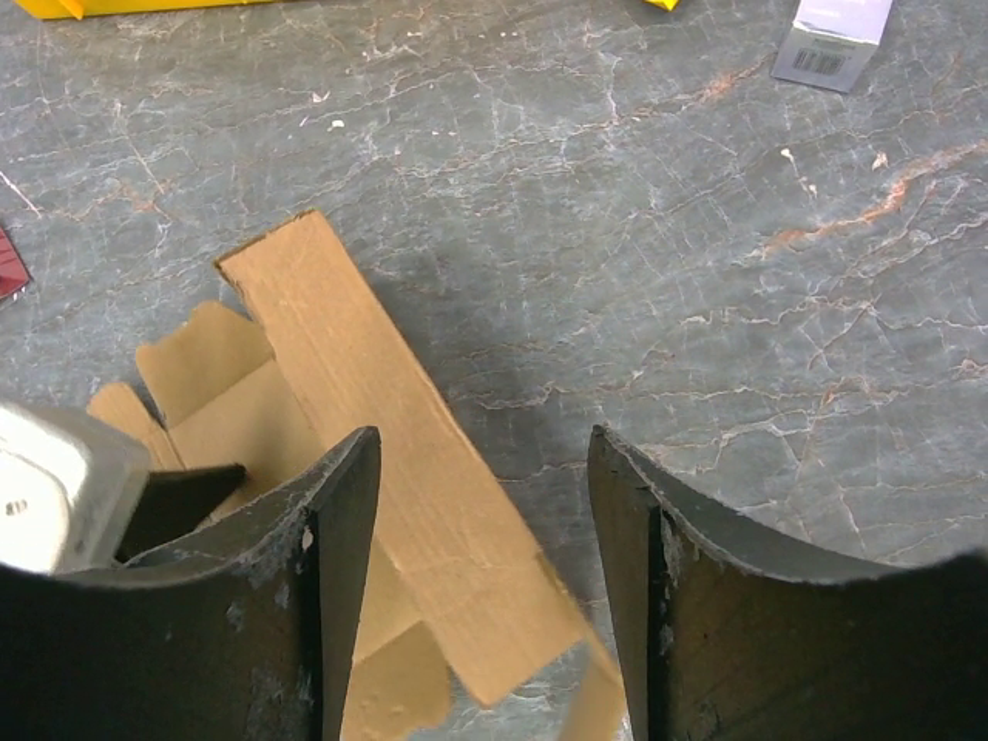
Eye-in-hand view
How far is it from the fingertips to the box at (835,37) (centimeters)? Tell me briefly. 30.1 cm from the fingertips.
